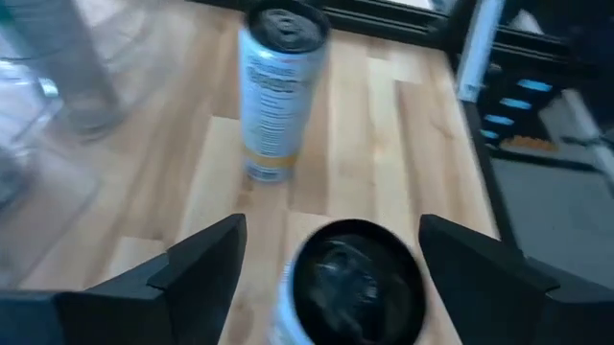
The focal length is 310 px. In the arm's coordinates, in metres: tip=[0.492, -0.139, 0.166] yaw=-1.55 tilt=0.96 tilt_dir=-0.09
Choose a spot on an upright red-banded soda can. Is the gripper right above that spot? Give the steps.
Upright red-banded soda can: pixel (354, 286)
Spot straight below the gripper: (326, 248)
Gap right in the image ≈ 0.011 m
Gap up in the image ≈ -0.014 m
Image right, in the arm's axes = (cos(yaw), sin(yaw)) = (cos(-1.55), sin(-1.55)) = (0.021, -1.000)
Image up, in the arm's axes = (-sin(yaw), cos(yaw)) = (1.000, 0.021)
Move = gap right * image right + gap up * image up = 0.011 * (0.021, -1.000) + (-0.014) * (1.000, 0.021) = (-0.014, -0.011) m
Goal = tip + move = (0.492, -0.139) + (-0.014, -0.011) = (0.478, -0.150) m
Distance to move = sqrt((-0.014)^2 + (-0.011)^2) = 0.018 m
Lined up (within 0.02 m)? 0.018 < 0.02, so yes
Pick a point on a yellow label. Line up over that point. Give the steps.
Yellow label: pixel (270, 160)
Spot straight below the gripper: (326, 248)
Gap right in the image ≈ -0.025 m
Gap up in the image ≈ 0.121 m
Image right, in the arm's axes = (cos(yaw), sin(yaw)) = (cos(-1.55), sin(-1.55)) = (0.021, -1.000)
Image up, in the arm's axes = (-sin(yaw), cos(yaw)) = (1.000, 0.021)
Move = gap right * image right + gap up * image up = -0.025 * (0.021, -1.000) + 0.121 * (1.000, 0.021) = (0.120, 0.028) m
Goal = tip + move = (0.492, -0.139) + (0.120, 0.028) = (0.612, -0.111) m
Distance to move = sqrt(0.120^2 + 0.028^2) = 0.123 m
Lined up before moving (within 0.02 m)? 0.123 >= 0.02, so no
